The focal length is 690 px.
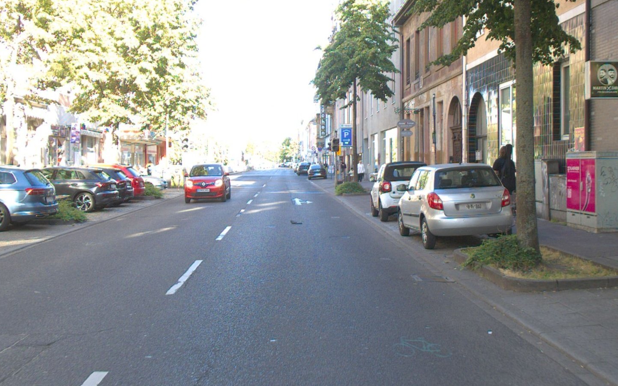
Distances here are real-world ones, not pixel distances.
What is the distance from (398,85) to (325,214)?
19216 millimetres

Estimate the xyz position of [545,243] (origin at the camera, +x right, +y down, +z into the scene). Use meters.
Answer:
(3.90, 0.79, 11.45)

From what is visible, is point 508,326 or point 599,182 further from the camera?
point 599,182

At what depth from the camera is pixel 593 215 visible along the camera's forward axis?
1383 cm

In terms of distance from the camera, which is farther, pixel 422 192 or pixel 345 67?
pixel 345 67

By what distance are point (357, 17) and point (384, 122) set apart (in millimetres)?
13073

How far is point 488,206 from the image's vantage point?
12469 mm

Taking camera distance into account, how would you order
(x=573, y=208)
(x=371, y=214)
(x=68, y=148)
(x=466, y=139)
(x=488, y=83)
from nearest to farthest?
(x=573, y=208)
(x=371, y=214)
(x=488, y=83)
(x=466, y=139)
(x=68, y=148)

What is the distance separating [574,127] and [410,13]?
5123 mm

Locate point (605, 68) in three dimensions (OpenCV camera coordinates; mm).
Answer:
(5745, -2307, 13367)

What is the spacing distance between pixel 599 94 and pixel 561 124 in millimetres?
3822

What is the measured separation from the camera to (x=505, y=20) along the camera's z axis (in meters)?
10.7

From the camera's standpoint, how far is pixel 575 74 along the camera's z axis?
1587 centimetres

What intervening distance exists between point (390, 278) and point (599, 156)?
6243mm

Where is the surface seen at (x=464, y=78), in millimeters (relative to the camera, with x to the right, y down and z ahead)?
(5656, -3972, 24983)

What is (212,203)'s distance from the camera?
1019 inches

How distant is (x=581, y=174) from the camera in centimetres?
1432

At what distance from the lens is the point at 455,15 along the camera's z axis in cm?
1064

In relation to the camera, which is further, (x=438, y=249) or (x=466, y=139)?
(x=466, y=139)

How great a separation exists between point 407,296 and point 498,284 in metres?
1.44

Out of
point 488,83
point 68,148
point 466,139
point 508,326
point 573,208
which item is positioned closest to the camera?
point 508,326

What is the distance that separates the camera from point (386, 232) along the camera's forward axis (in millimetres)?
16027

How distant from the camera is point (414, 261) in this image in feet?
37.5
